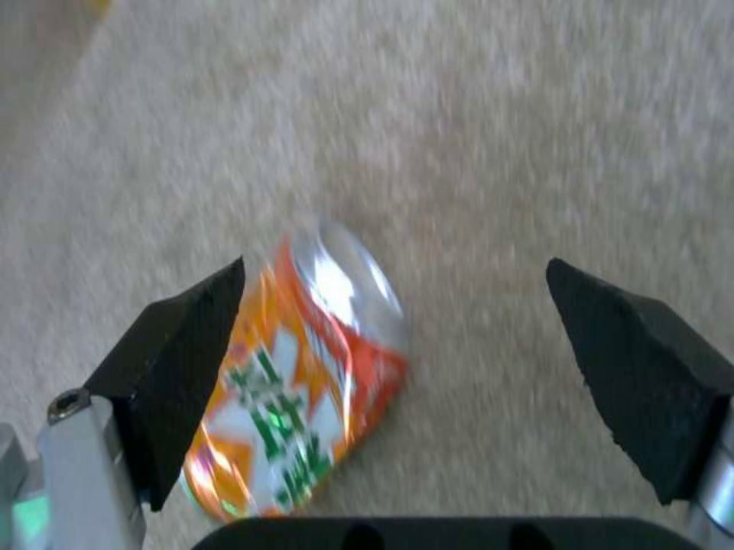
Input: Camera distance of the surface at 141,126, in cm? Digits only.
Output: 32.4
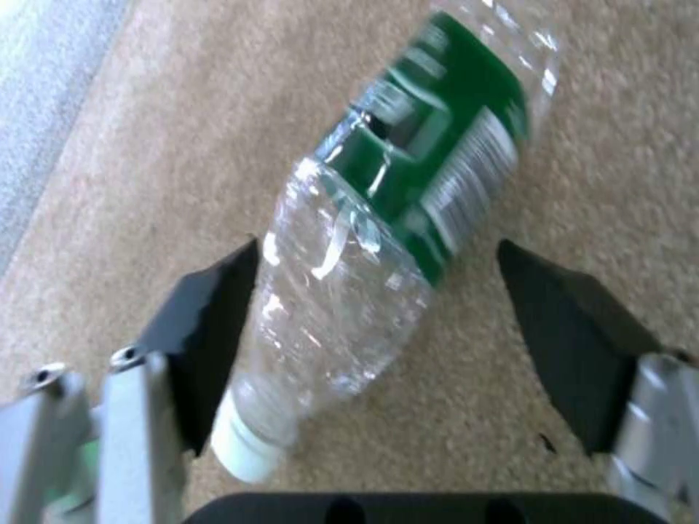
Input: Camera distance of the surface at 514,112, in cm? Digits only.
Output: 12.6
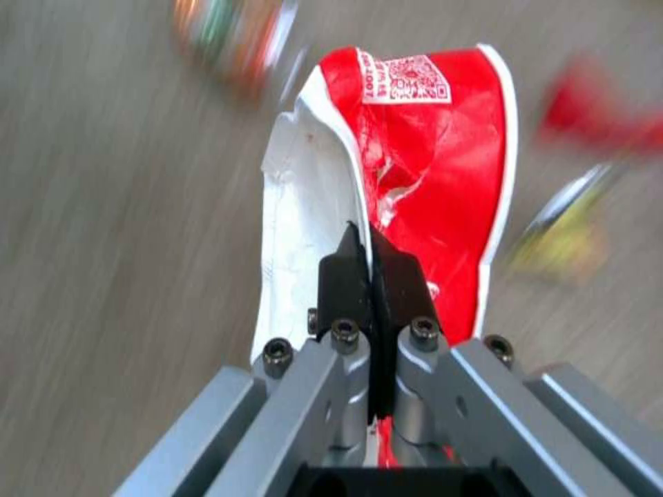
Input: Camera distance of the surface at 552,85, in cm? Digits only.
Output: 35.8
